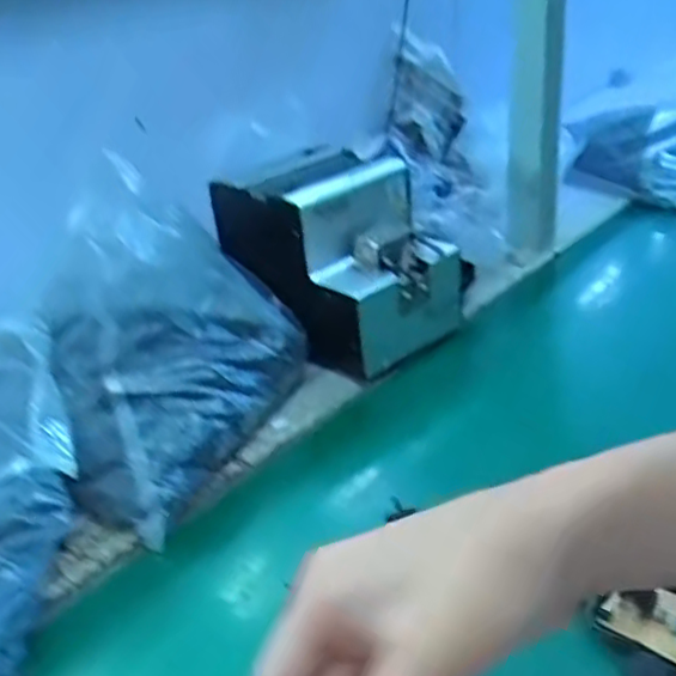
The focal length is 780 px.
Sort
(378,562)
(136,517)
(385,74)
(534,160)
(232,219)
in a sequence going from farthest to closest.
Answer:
(385,74) → (534,160) → (232,219) → (136,517) → (378,562)

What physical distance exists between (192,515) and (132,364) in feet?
0.384

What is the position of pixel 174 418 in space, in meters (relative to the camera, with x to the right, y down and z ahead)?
(-0.111, 0.054, 0.525)

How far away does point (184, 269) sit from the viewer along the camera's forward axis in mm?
577

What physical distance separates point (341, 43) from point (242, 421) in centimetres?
61.0

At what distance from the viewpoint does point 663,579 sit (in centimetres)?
27.6

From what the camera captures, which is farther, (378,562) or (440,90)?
(440,90)

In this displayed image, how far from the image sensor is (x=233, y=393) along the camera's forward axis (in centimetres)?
56.4

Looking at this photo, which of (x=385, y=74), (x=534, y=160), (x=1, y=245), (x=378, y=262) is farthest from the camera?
(x=1, y=245)

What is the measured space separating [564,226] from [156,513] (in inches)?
27.94

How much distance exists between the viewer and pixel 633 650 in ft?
1.224

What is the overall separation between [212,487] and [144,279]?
0.503ft

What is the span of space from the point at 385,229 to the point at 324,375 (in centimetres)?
13.3

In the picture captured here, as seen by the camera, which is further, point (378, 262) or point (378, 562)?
point (378, 262)

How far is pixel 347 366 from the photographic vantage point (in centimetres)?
63.7

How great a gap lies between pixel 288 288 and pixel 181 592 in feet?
0.851

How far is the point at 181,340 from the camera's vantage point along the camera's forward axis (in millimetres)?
551

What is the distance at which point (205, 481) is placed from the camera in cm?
52.9

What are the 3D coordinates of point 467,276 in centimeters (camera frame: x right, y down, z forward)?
(12.6, -5.9, 76.0)

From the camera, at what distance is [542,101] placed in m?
0.773

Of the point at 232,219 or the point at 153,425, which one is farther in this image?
the point at 232,219

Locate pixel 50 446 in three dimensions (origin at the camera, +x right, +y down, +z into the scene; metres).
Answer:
(-0.166, 0.063, 0.447)

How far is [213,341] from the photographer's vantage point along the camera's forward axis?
56.7 centimetres
